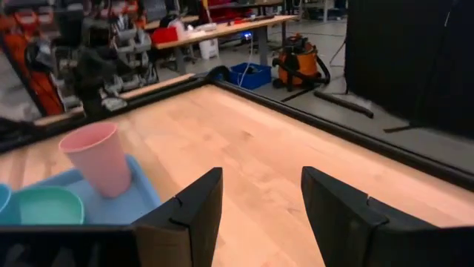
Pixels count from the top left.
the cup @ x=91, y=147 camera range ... 0.330 m
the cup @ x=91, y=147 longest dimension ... 0.119 m
